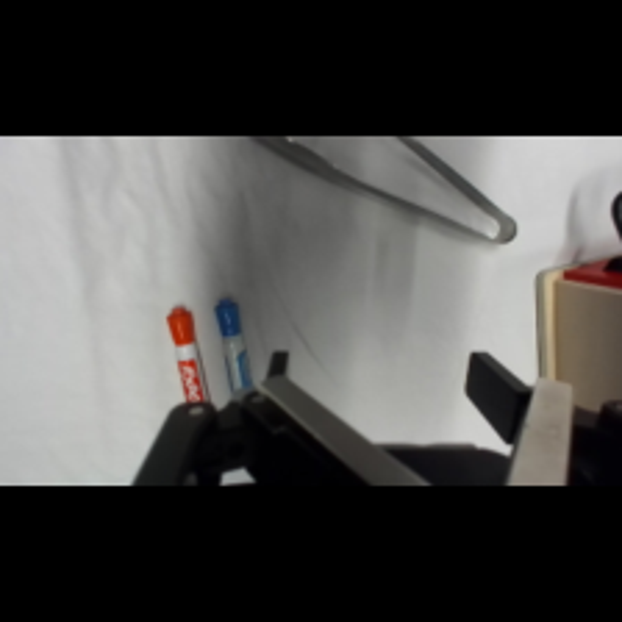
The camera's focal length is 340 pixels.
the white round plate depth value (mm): Not visible.
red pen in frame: Yes.
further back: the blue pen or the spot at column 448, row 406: spot at column 448, row 406
